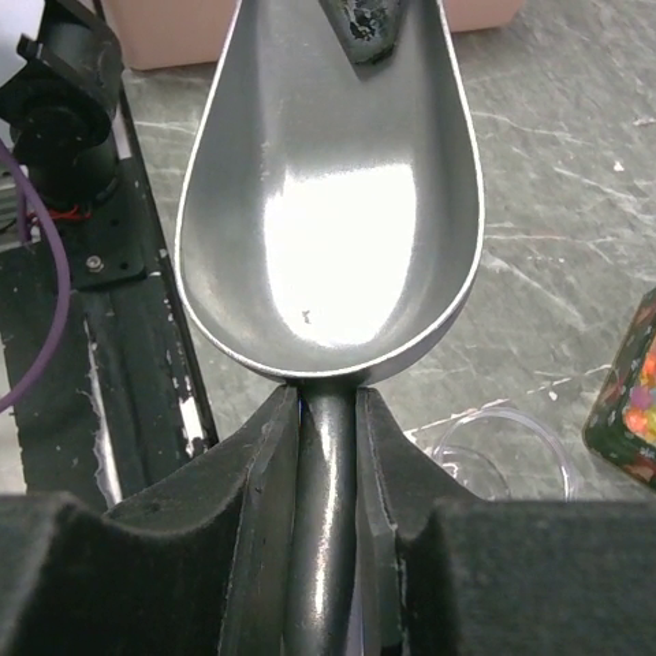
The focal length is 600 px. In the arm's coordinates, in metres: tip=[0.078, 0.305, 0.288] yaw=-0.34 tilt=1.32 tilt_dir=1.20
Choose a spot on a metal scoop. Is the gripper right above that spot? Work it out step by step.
Metal scoop: pixel (332, 205)
Where the gripper would land: (326, 399)
Offset right in the image ≈ 0.001 m
Offset up in the image ≈ 0.062 m
Image right, in the arm's axes = (cos(yaw), sin(yaw)) = (cos(-0.34), sin(-0.34)) = (0.943, -0.333)
Image up, in the arm's axes = (-sin(yaw), cos(yaw)) = (0.333, 0.943)
Move = offset right × image right + offset up × image up = 0.001 × (0.943, -0.333) + 0.062 × (0.333, 0.943) = (0.022, 0.058) m
New position = tip + move = (0.078, 0.305) + (0.022, 0.058) = (0.100, 0.363) m
Distance to move = √(0.022² + 0.058²) = 0.062 m
Lined up (within 0.02 m)? 0.062 ≥ 0.02, so no
